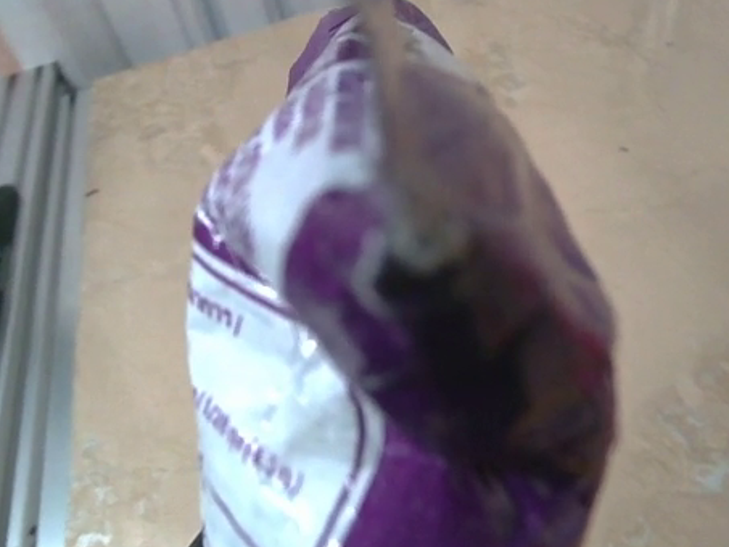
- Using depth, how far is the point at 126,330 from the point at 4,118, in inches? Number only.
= 13.7
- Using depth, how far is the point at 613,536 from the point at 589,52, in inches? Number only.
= 14.9
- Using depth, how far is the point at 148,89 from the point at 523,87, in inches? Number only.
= 13.7
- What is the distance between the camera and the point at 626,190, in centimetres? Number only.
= 40.5
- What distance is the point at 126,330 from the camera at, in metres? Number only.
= 0.401
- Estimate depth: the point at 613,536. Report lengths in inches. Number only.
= 11.0
